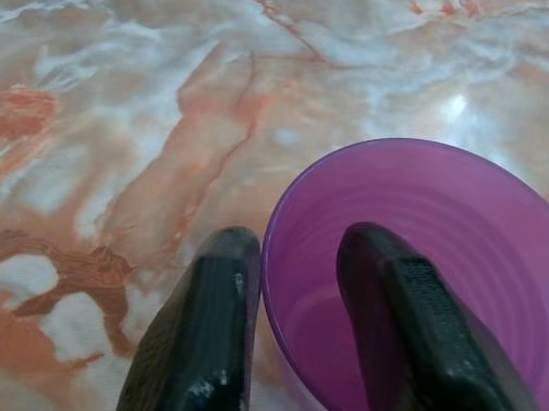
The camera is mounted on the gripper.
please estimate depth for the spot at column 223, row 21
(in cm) 28.8 centimeters.
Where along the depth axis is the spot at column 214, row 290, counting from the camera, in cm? The depth is 6.8 centimeters.
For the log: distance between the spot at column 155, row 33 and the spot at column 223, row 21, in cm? Roughly 4.5 centimeters.
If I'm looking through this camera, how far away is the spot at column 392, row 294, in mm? Depth: 70 millimeters.
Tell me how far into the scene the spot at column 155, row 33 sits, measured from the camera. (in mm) Its depth is about 278 millimeters.
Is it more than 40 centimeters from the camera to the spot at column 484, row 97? Nope
